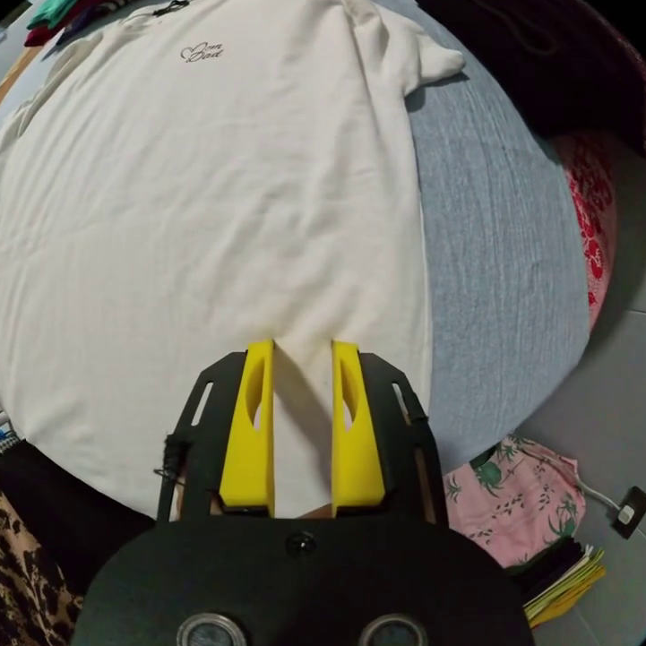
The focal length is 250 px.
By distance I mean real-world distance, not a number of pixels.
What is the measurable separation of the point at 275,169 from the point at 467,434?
28.5cm

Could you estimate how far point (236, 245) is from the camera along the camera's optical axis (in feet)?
0.53

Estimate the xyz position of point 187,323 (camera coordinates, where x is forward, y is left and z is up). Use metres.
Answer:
(0.164, 0.097, 0.001)

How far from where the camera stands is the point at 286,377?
177mm

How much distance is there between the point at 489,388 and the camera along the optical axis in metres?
0.21

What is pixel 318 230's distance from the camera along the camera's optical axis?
167 mm

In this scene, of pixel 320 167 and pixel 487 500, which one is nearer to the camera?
pixel 320 167

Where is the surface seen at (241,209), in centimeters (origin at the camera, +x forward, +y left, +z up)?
(16.1, 5.5, 8.0)

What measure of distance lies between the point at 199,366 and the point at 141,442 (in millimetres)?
102

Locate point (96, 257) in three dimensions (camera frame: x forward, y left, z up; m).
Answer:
(0.151, 0.184, 0.061)

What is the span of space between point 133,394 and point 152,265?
0.11 m

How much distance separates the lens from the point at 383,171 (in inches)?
6.61

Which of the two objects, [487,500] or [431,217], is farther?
[487,500]

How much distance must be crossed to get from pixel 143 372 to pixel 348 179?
0.698 ft

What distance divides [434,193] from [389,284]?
0.09 meters

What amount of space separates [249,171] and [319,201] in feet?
0.18

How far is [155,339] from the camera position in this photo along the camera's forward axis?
0.16 meters

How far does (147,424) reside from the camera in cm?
16.8

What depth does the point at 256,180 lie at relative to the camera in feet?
0.53

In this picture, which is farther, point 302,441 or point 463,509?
point 463,509

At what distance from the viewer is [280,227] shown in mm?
165
